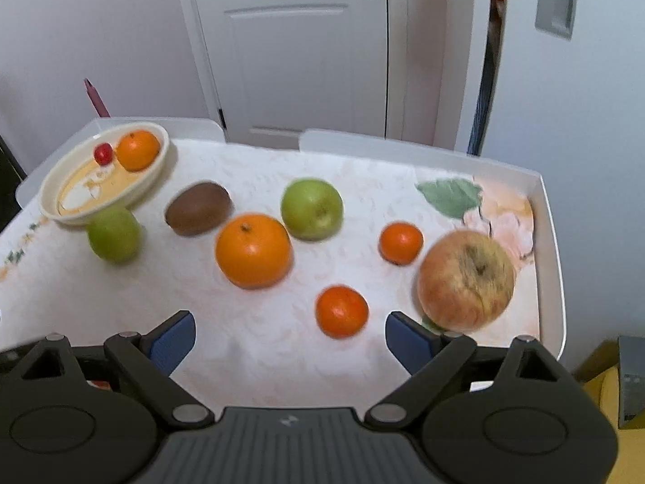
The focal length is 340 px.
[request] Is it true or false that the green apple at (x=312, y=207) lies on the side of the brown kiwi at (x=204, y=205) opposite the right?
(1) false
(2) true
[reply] (1) false
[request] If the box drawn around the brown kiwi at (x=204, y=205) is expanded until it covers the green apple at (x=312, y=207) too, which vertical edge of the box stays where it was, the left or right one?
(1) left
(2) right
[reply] (1) left
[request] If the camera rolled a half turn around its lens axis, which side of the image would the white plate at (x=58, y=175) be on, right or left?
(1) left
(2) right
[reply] (2) right
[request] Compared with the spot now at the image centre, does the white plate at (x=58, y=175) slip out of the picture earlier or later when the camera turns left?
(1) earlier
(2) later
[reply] (2) later
